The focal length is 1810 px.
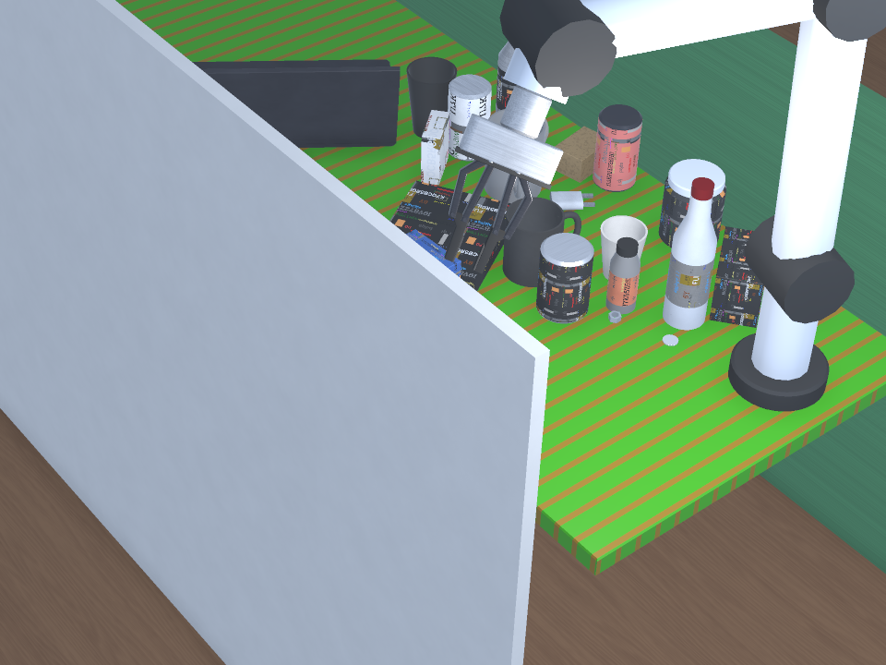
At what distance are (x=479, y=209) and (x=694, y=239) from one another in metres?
0.39

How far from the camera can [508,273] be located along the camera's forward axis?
2608 millimetres

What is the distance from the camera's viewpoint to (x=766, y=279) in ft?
7.61

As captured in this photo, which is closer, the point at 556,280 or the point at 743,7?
the point at 743,7

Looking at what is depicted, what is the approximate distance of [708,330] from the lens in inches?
100.04

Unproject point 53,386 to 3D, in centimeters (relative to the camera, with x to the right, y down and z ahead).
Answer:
(-68.0, 9.4, 316.8)

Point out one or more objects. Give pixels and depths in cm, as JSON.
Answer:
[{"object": "plug", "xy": [571, 199], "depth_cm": 273.7}, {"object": "box", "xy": [736, 283], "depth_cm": 250.4}]

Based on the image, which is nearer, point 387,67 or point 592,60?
point 592,60

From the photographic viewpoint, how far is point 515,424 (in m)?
1.95

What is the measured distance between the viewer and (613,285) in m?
2.54

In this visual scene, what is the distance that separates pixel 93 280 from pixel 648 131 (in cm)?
105.4

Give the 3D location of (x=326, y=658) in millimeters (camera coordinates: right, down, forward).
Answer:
(-171, 477, 2661)

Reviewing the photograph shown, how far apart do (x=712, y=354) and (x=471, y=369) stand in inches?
24.56

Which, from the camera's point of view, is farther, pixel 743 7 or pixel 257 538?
pixel 257 538

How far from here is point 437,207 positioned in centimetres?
269.7

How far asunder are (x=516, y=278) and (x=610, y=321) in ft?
0.50

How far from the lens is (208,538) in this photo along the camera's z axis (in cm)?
285.5

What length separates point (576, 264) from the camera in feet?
8.11
